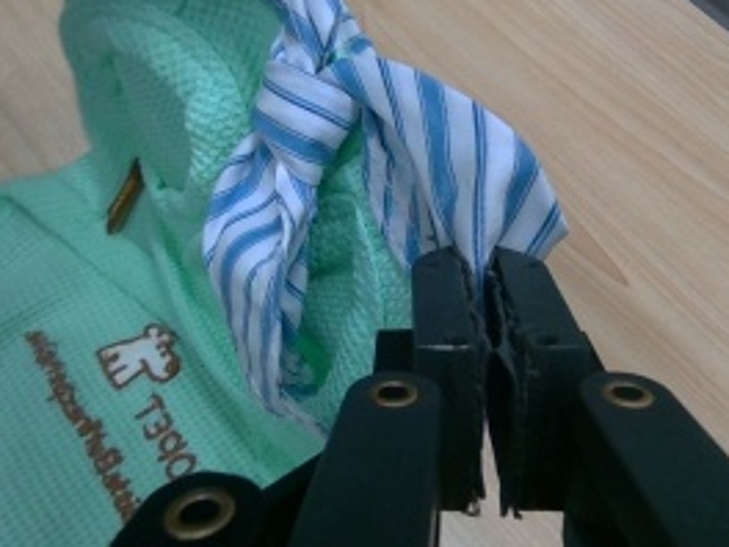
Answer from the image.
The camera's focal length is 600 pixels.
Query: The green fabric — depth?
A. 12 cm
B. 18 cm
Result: B.
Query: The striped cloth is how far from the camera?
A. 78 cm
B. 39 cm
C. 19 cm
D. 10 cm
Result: D.
